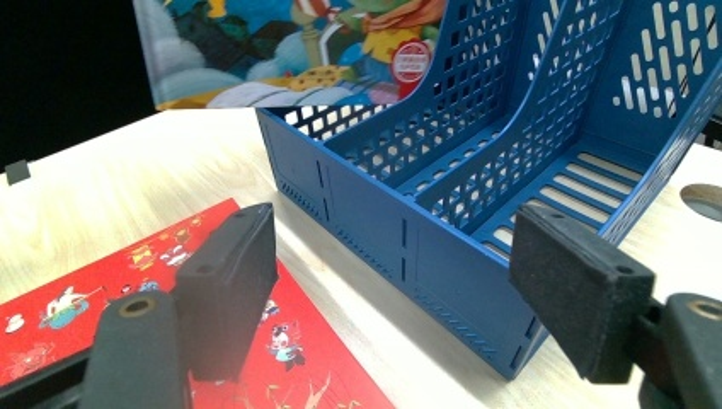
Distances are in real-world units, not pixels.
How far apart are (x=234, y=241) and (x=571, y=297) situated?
7.2cm

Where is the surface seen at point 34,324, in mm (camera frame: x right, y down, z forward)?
(-207, 77, 233)

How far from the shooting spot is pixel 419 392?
0.704 ft

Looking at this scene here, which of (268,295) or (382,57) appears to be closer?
(268,295)

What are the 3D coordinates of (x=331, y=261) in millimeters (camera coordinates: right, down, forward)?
(-23, 45, 290)

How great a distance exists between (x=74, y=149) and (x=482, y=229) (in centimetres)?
48.5

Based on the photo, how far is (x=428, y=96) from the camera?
0.316m

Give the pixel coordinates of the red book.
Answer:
(242, 363)

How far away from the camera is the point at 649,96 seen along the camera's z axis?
1.018 ft

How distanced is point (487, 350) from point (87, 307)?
25.5 centimetres

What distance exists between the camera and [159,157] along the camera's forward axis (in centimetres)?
42.1

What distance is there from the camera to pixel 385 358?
231mm

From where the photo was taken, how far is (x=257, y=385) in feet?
0.644

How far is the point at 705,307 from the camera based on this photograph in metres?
0.061

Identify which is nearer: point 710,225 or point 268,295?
point 268,295

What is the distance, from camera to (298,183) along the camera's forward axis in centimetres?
31.5

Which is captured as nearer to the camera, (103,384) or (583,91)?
(103,384)

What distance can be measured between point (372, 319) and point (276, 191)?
0.166 metres
